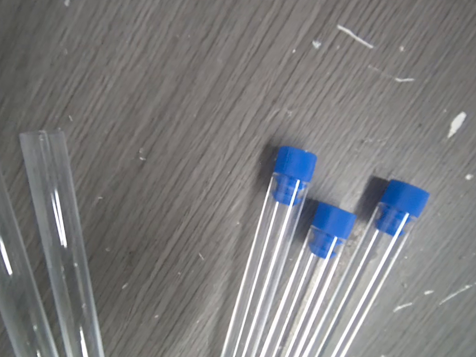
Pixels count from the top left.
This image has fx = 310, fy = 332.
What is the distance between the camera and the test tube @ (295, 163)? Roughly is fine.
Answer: 12 centimetres
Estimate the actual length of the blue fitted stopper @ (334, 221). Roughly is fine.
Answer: 2 centimetres
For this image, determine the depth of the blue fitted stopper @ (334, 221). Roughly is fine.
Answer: 12 centimetres
